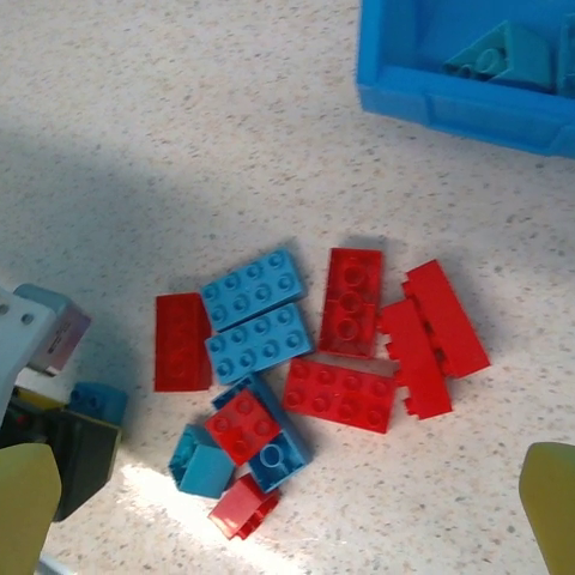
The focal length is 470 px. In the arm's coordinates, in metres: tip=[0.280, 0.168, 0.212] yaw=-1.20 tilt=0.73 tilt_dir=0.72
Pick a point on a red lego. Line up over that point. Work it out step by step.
Red lego: at (352, 298)
Spot straight below the gripper: (381, 419)
Error right in the image ≈ -0.013 m
Error up in the image ≈ 0.069 m
Image right, in the arm's axes = (cos(yaw), sin(yaw)) = (cos(-1.20), sin(-1.20)) = (0.362, -0.932)
Image up, in the arm's axes = (-sin(yaw), cos(yaw)) = (0.932, 0.362)
Move = error right × image right + error up × image up = -0.013 × (0.362, -0.932) + 0.069 × (0.932, 0.362) = (0.060, 0.037) m
Target = tip + move = (0.280, 0.168) + (0.060, 0.037) = (0.340, 0.205) m
Distance to move = √(0.060² + 0.037²) = 0.070 m
Lined up to begin with (within 0.02 m)? 0.070 ≥ 0.02, so no
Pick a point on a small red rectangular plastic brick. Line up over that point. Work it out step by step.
Small red rectangular plastic brick: at (181, 362)
Spot straight below the gripper: (381, 419)
Error right in the image ≈ -0.126 m
Error up in the image ≈ 0.035 m
Image right, in the arm's axes = (cos(yaw), sin(yaw)) = (cos(-1.20), sin(-1.20)) = (0.362, -0.932)
Image up, in the arm's axes = (-sin(yaw), cos(yaw)) = (0.932, 0.362)
Move = error right × image right + error up × image up = -0.126 × (0.362, -0.932) + 0.035 × (0.932, 0.362) = (-0.013, 0.130) m
Target = tip + move = (0.280, 0.168) + (-0.013, 0.130) = (0.267, 0.298) m
Distance to move = √((-0.013)² + 0.130²) = 0.131 m
Lined up to begin with (within 0.02 m)? 0.131 ≥ 0.02, so no
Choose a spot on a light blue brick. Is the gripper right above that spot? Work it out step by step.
Light blue brick: at (264, 284)
Spot straight below the gripper: (381, 419)
Error right in the image ≈ -0.069 m
Error up in the image ≈ 0.083 m
Image right, in the arm's axes = (cos(yaw), sin(yaw)) = (cos(-1.20), sin(-1.20)) = (0.362, -0.932)
Image up, in the arm's axes = (-sin(yaw), cos(yaw)) = (0.932, 0.362)
Move = error right × image right + error up × image up = -0.069 × (0.362, -0.932) + 0.083 × (0.932, 0.362) = (0.052, 0.094) m
Target = tip + move = (0.280, 0.168) + (0.052, 0.094) = (0.332, 0.262) m
Distance to move = √(0.052² + 0.094²) = 0.107 m
Lined up (within 0.02 m)? 0.107 ≥ 0.02, so no
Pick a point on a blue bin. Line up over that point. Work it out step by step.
Blue bin: at (407, 36)
Spot straight below the gripper: (381, 419)
Error right in the image ≈ 0.030 m
Error up in the image ≈ 0.223 m
Image right, in the arm's axes = (cos(yaw), sin(yaw)) = (cos(-1.20), sin(-1.20)) = (0.362, -0.932)
Image up, in the arm's axes = (-sin(yaw), cos(yaw)) = (0.932, 0.362)
Move = error right × image right + error up × image up = 0.030 × (0.362, -0.932) + 0.223 × (0.932, 0.362) = (0.219, 0.053) m
Target = tip + move = (0.280, 0.168) + (0.219, 0.053) = (0.499, 0.221) m
Distance to move = √(0.219² + 0.053²) = 0.225 m
Lined up to begin with (within 0.02 m)? 0.225 ≥ 0.02, so no
